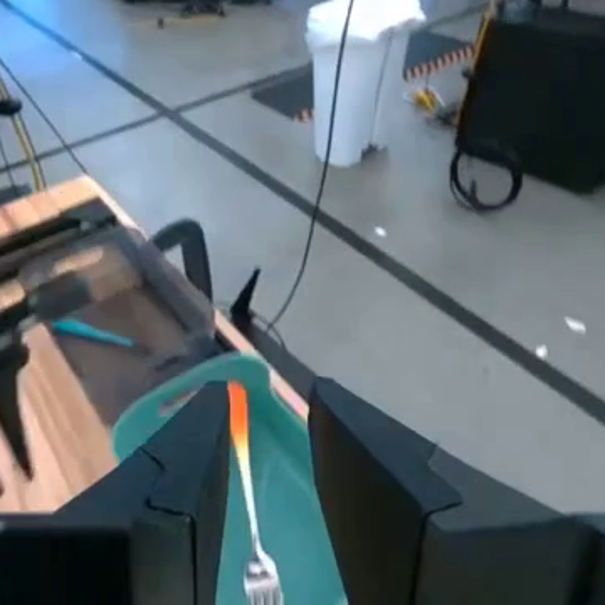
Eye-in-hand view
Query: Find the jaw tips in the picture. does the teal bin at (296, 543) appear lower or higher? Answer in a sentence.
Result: The teal bin at (296, 543) is lower in the picture.
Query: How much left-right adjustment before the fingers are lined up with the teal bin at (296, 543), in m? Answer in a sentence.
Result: The left-right offset of the teal bin at (296, 543) with respect to the end effector is 0.046 m right.
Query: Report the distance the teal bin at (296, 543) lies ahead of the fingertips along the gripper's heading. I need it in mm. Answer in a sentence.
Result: In the pointing direction, the distance still to close between the jaws and the teal bin at (296, 543) is 232 mm.
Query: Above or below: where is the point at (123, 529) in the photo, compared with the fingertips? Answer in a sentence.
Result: In the photo, the point at (123, 529) is below the fingertips.
